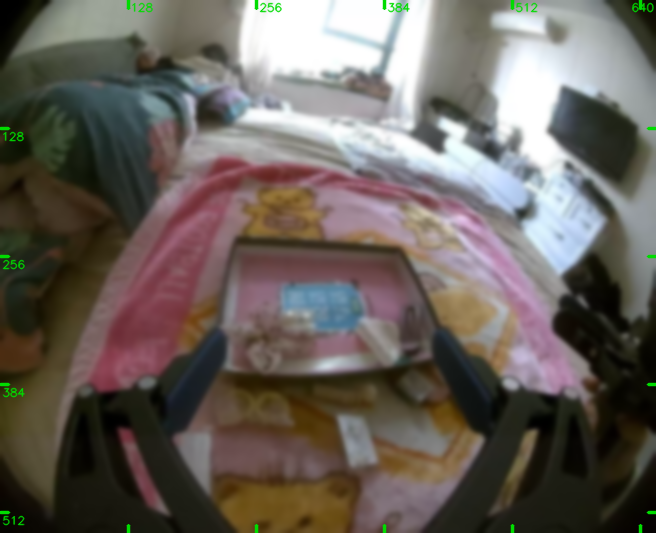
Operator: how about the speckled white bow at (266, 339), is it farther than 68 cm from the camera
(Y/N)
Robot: N.
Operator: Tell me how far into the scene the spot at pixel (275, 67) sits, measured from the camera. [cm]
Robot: 208.1
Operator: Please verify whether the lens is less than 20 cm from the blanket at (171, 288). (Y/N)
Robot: N.
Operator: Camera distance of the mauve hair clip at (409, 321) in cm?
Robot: 35.3
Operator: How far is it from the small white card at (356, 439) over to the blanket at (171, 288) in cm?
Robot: 32.1
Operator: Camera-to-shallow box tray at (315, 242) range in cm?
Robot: 42.1
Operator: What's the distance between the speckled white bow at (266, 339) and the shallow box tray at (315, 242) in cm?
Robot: 19.2
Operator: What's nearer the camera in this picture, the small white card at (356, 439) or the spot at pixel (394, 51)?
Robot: small white card at (356, 439)
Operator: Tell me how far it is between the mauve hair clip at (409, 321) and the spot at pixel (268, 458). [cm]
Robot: 26.7
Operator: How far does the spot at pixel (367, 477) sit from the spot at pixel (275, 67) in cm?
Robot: 303.7
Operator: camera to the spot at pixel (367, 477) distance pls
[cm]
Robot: 19.1
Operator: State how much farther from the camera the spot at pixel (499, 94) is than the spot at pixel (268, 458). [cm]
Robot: 150.5
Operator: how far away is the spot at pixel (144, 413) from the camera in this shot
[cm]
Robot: 4.8
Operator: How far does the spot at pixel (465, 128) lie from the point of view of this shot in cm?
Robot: 182.9
